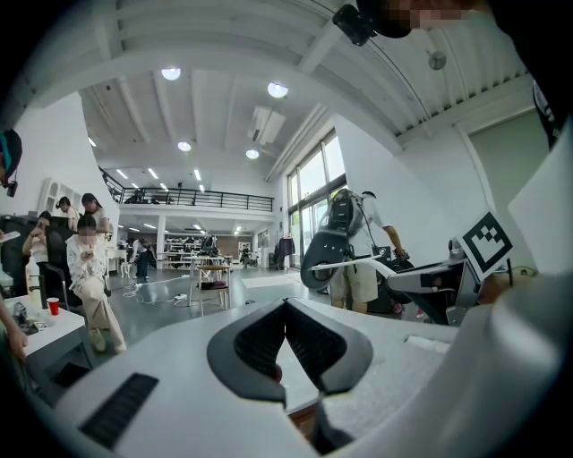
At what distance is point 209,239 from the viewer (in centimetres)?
216.6

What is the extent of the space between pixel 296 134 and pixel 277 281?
4273mm

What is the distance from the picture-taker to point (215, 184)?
5279mm

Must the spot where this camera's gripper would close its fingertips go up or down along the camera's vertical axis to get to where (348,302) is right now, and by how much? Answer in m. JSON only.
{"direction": "down", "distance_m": 0.961}

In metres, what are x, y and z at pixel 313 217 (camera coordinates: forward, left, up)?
(4.145, -0.801, 0.426)

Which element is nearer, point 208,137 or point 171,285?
point 171,285

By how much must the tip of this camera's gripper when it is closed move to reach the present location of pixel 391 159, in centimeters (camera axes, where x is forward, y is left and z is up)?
(171.1, -174.6, 127.3)

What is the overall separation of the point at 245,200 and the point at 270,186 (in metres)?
1.411

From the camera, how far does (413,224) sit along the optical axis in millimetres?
1608

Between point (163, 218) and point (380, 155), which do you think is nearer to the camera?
point (380, 155)

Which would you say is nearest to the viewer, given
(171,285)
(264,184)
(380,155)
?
(380,155)

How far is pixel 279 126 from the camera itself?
378.2 cm

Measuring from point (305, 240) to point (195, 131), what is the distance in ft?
19.554

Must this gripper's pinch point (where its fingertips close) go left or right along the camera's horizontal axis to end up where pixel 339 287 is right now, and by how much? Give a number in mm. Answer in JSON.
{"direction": "right", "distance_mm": 455}

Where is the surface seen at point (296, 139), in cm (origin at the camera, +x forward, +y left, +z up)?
(382.4, -28.3, 289.5)

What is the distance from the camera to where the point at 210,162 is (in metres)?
5.136

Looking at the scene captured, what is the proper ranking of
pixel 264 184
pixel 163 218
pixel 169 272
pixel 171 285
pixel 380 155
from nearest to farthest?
pixel 380 155 < pixel 171 285 < pixel 169 272 < pixel 163 218 < pixel 264 184

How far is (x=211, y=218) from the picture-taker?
5.040m

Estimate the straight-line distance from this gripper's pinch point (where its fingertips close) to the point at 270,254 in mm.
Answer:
5491

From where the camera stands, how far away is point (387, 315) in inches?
55.20

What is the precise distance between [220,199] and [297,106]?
4.377m

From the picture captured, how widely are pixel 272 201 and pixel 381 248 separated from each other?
520.7 centimetres

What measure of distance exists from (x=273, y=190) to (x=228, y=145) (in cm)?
282.0

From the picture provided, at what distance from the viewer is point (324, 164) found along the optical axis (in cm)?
351.8

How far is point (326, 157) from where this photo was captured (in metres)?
3.519

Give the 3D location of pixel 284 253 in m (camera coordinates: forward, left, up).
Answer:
(4.857, 0.127, -0.794)

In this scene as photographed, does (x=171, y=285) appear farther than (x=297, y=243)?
No
